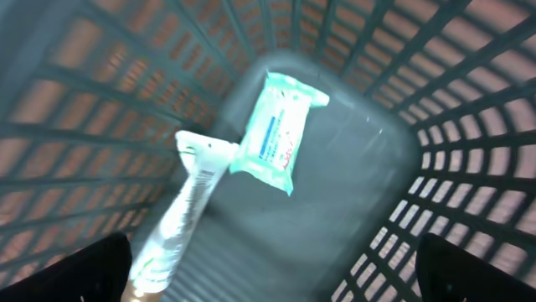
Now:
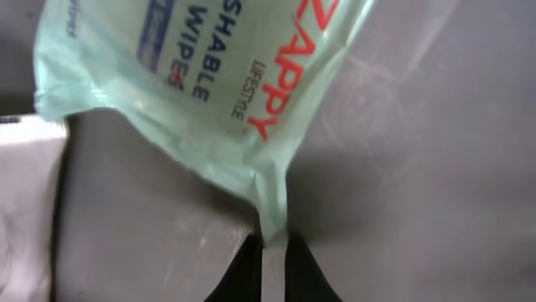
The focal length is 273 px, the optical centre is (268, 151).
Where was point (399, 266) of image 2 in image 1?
[320, 206]
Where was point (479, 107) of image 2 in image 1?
[343, 160]
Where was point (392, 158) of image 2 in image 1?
[320, 170]
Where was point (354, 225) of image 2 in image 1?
[308, 189]
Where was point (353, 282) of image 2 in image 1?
[306, 210]
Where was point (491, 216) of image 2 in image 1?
[347, 192]
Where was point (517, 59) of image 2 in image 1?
[351, 149]
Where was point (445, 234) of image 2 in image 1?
[334, 196]
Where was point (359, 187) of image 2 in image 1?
[310, 177]
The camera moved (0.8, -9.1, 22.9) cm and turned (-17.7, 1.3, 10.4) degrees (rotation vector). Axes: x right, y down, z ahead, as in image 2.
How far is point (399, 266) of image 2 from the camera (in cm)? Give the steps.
Match in image 1: (320, 206)
Lens distortion: small
Without the rotation = (320, 206) rotated by (17.7, -1.3, -10.4) degrees = (314, 112)
Shift in y = 112 - 266 = -154 px
Pixels from centre = 112 - 151 = -39 px
Depth = (focal length * move down - pixels from centre * move ahead) / shift = (273 * (-9.1) - (-39) * 22.9) / (-154) = (-2484.3 - (-893.1)) / (-154) = -1591.2 / (-154) = 10.3 cm
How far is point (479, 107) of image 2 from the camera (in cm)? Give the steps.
Match in image 1: (343, 160)
Lens distortion: small
Without the rotation = (343, 160) rotated by (17.7, -1.3, -10.4) degrees = (332, 60)
Shift in x = 332 - 479 = -147 px
Pixels from centre = 332 - 268 = 64 px
Depth = (focal length * move right - pixels from centre * move ahead) / shift = (273 * 0.8 - 64 * 22.9) / (-147) = (218.4 - 1465.6) / (-147) = -1247.2 / (-147) = 8.5 cm
